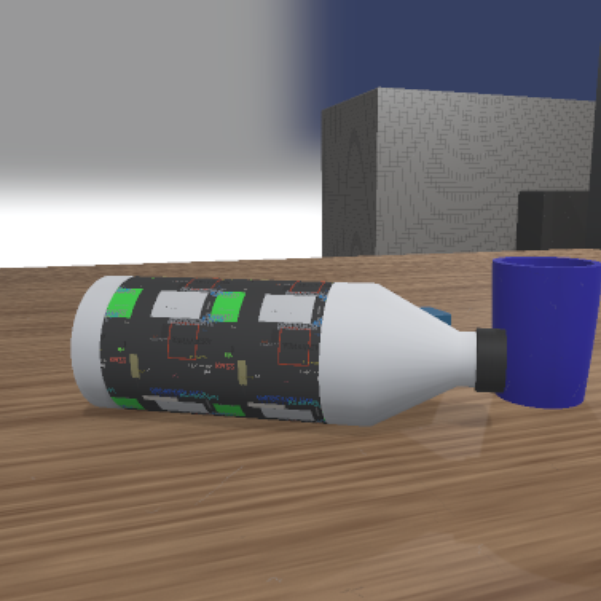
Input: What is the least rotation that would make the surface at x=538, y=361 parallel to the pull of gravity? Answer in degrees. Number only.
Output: 4
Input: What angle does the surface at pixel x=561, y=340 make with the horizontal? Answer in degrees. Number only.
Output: 86
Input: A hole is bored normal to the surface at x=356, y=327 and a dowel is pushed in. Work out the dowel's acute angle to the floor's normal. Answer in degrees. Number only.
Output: 56
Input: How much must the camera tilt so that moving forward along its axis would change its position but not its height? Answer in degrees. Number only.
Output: 10
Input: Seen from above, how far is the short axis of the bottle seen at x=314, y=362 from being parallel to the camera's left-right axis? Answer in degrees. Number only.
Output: 76
